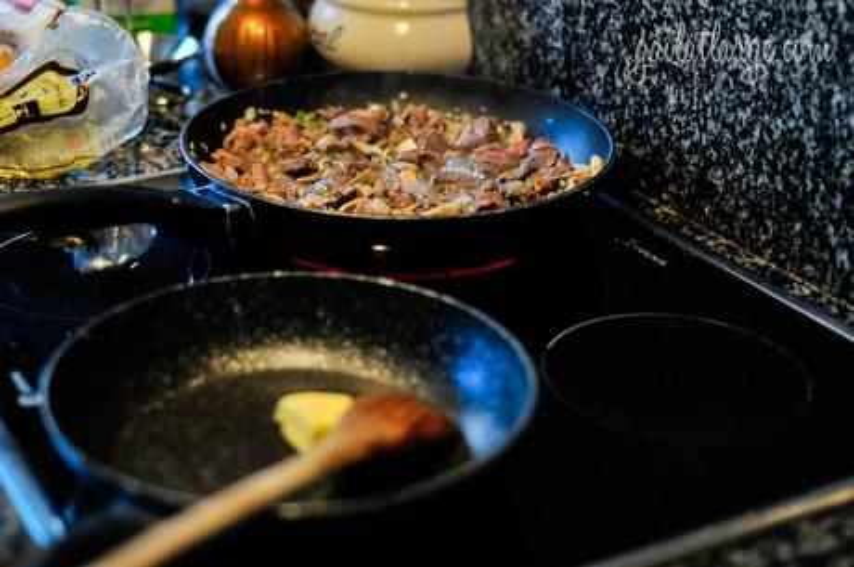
Query: From the image, estimate how long the cooked meat pieces really is.
A: 15.0 inches B: 10.1 inches
Result: B
Query: The length of the skillet rim at (290, 508) is what?
A: 21.3 inches B: 8.2 inches C: 13.2 inches
Result: B
Query: How far into the scene is the pat of butter, counting from the camera?
A: 228.3 inches B: 32.2 inches C: 61.9 inches D: 118.8 inches
Result: B
Query: wondering how long the cooktop burner ring at (676, 378) is
A: 2.4 inches B: 5.8 inches C: 3.8 inches
Result: B
Query: Which is at less depth: the black skillet at (264, 348) or the skillet rim at (290, 508)?
A: the skillet rim B: the black skillet
Result: A
Query: Farther one, the cooked meat pieces or the cooktop burner ring at (676, 378)?
A: the cooktop burner ring B: the cooked meat pieces
Result: B
